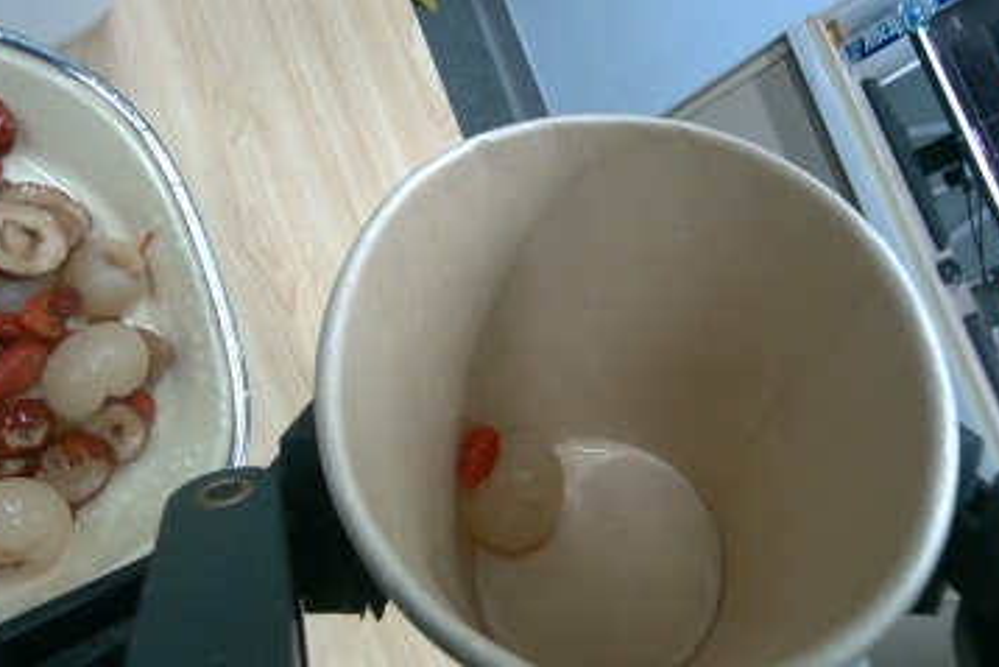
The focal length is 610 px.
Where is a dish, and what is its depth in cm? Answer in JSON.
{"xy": [90, 152], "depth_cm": 16.3}
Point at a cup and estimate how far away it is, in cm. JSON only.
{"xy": [612, 283], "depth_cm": 12.4}
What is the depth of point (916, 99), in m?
1.648
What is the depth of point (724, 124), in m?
1.394
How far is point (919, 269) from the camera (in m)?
1.212
